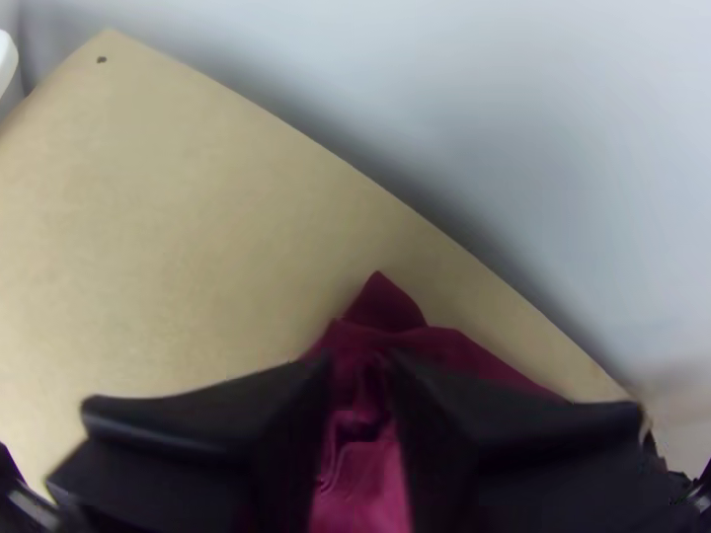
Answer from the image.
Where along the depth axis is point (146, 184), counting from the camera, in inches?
5.5 inches
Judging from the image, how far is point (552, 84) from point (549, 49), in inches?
1.3 inches
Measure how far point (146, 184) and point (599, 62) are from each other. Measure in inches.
12.7 inches
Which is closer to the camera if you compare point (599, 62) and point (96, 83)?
point (96, 83)
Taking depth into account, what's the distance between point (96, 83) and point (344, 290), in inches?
7.6 inches
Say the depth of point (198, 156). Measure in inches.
6.2 inches
